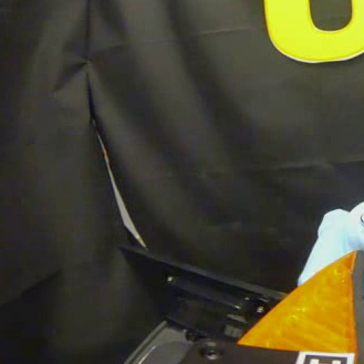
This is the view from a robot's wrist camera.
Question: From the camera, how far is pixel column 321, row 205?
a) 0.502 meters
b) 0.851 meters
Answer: b

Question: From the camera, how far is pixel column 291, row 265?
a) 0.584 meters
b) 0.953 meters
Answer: b

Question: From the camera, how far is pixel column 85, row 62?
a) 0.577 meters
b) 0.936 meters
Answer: b

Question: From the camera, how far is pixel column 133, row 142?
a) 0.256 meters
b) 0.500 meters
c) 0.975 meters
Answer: c

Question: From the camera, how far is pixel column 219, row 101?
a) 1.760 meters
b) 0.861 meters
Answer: b

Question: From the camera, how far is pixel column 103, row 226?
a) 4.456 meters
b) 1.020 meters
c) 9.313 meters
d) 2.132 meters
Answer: b

